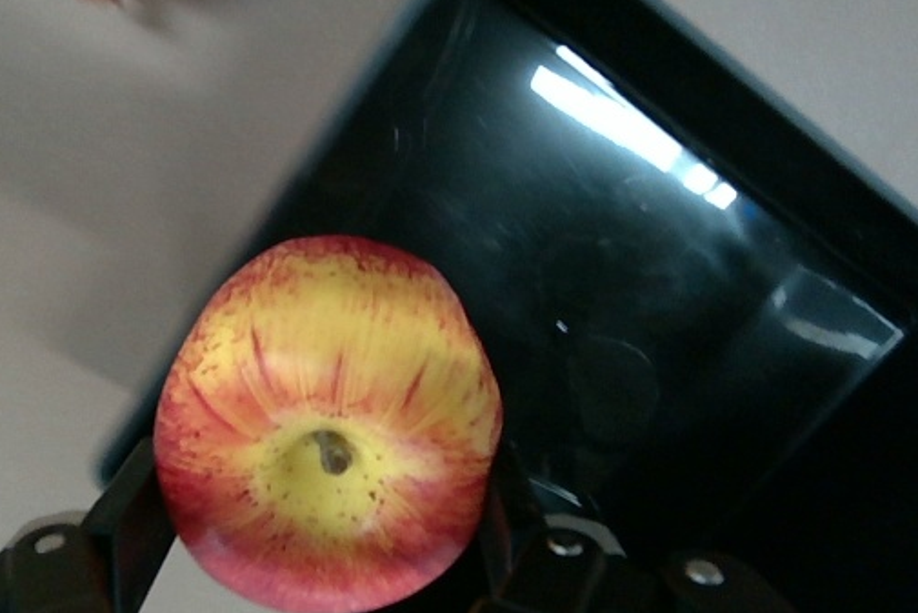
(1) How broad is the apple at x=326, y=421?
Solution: 65 millimeters
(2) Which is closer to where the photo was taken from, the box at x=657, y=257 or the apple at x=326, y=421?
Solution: the apple
